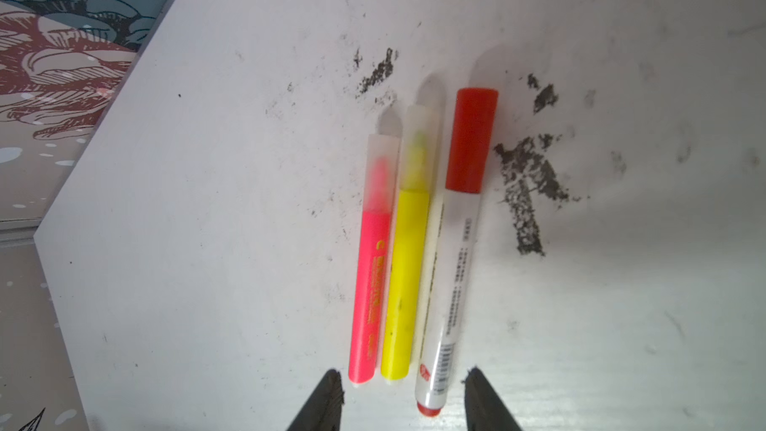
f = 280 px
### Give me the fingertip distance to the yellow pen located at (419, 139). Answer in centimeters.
9.4 centimeters

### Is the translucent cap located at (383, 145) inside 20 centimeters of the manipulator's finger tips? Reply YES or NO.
YES

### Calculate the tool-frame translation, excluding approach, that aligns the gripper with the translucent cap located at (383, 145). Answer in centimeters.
left: 1.0 centimeters, up: 5.7 centimeters

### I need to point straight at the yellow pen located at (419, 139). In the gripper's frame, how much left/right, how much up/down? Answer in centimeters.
right: 0.7 centimeters, up: 6.1 centimeters

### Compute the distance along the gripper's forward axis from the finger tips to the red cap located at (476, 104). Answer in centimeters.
5.5 centimeters

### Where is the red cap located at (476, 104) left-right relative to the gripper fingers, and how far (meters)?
right: 0.028 meters

